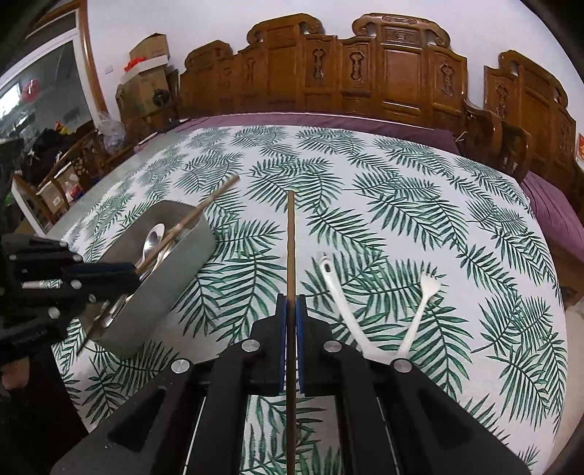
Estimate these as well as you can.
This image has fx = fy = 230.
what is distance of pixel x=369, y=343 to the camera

18.1 centimetres from the camera.

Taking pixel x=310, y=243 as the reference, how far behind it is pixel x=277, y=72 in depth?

by 81.0 centimetres

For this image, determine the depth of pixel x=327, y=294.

Roughly 22.5 centimetres.

